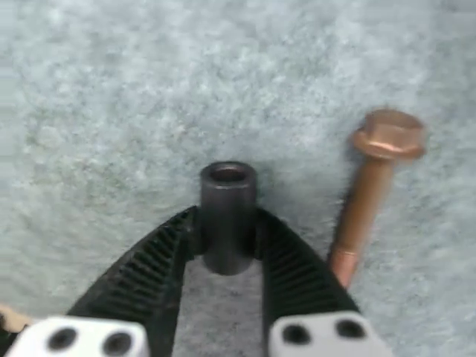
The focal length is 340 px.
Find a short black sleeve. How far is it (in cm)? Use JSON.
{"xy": [227, 196], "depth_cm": 9.9}
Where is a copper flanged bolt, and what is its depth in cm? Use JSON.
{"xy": [370, 195], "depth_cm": 10.9}
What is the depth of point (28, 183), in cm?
11.3
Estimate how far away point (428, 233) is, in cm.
12.1
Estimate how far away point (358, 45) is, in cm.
9.2
